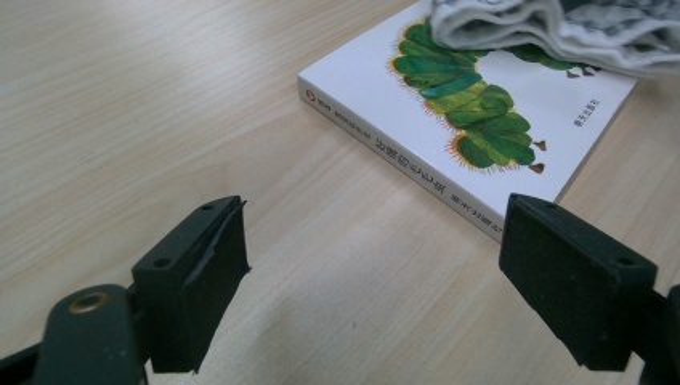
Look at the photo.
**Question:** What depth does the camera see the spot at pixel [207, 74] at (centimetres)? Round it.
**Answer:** 20cm

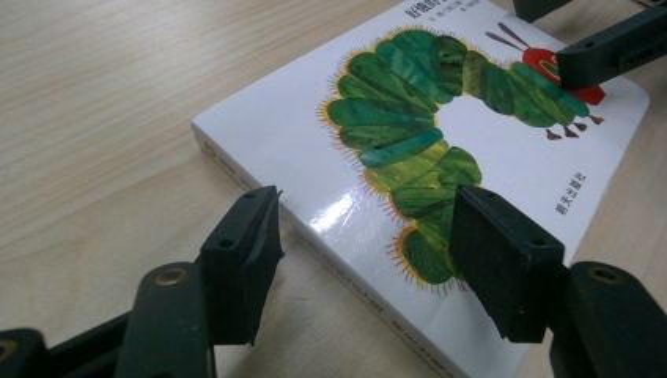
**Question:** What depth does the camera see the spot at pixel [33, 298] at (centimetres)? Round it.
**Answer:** 10cm

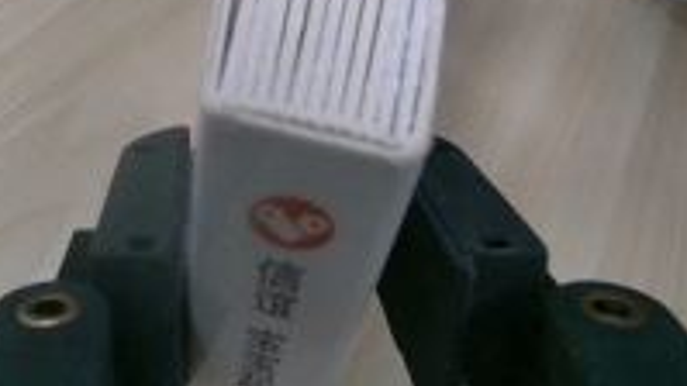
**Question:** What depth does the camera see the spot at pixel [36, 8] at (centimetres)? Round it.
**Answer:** 24cm

